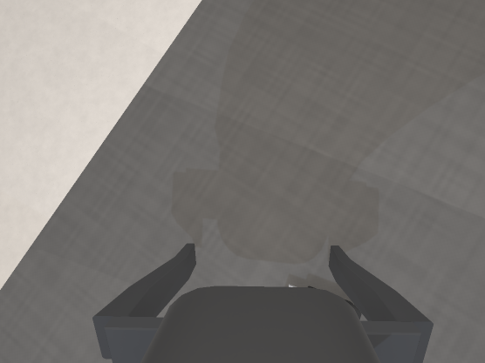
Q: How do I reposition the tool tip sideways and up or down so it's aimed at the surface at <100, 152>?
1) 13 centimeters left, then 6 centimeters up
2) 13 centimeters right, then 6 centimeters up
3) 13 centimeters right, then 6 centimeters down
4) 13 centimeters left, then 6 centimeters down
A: 1
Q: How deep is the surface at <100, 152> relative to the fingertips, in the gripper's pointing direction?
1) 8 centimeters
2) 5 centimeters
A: 2
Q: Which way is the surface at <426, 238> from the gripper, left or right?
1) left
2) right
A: 2
